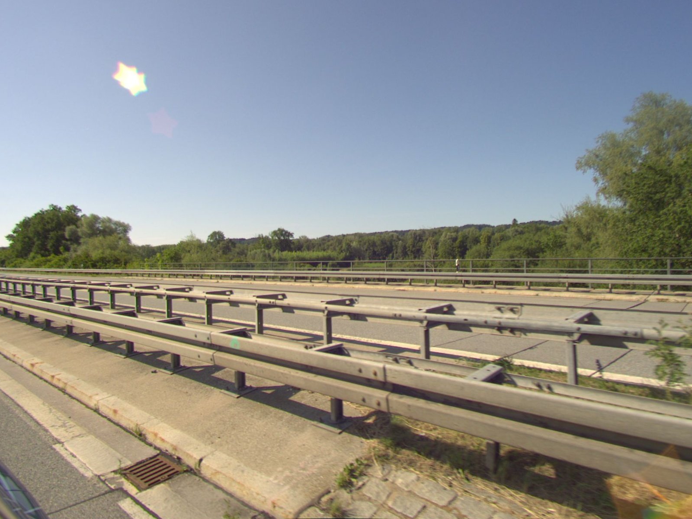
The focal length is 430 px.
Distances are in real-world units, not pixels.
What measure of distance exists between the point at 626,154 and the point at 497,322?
117 feet

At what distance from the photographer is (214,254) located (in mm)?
51310

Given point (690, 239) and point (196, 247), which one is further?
point (196, 247)

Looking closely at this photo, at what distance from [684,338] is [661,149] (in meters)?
35.2

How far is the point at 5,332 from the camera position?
900cm

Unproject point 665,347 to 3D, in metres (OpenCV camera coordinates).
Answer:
(2.41, 0.65, 3.29)

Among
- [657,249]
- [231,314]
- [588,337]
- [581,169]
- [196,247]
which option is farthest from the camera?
[196,247]

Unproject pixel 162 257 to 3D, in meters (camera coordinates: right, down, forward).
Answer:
(-22.40, -0.30, 52.38)

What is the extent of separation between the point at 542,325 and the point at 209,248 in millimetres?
51714

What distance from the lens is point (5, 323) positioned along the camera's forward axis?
9937 mm

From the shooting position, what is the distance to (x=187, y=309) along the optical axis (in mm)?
11365

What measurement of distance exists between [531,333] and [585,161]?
37.6 m

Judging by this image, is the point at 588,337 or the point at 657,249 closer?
the point at 588,337

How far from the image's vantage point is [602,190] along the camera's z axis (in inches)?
1471

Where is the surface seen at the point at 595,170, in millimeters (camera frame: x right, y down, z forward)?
(20125, -6964, 35151)

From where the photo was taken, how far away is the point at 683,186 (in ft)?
69.6

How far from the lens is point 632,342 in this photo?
11.2 ft

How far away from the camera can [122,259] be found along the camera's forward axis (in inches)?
2748

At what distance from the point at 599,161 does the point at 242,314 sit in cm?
3529

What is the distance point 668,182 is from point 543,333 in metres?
22.5

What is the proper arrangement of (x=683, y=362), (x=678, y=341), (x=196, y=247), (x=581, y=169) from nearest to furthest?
1. (x=683, y=362)
2. (x=678, y=341)
3. (x=581, y=169)
4. (x=196, y=247)

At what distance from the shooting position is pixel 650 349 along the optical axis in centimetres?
277

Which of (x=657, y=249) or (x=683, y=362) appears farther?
(x=657, y=249)
